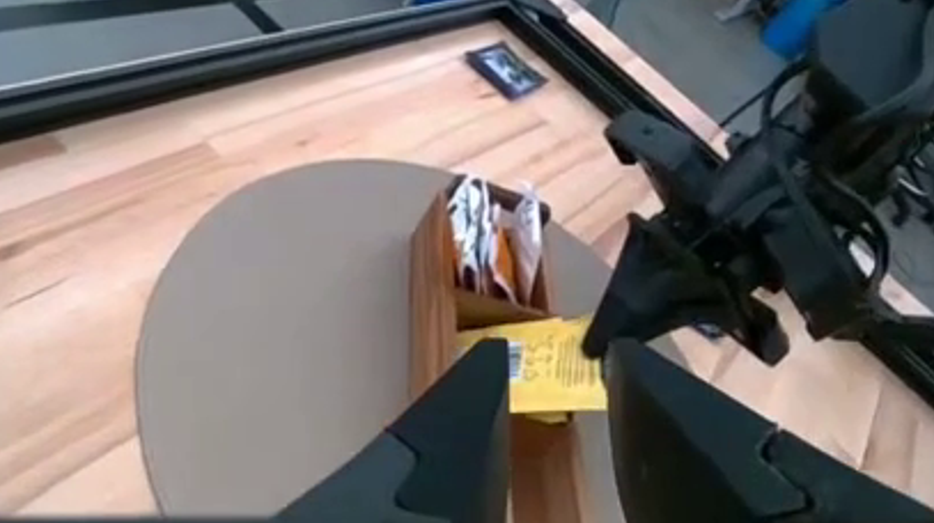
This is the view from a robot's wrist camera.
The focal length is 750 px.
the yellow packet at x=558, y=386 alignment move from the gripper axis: right by 0.023 metres, down by 0.147 metres
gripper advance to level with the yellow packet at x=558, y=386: 0.247 metres
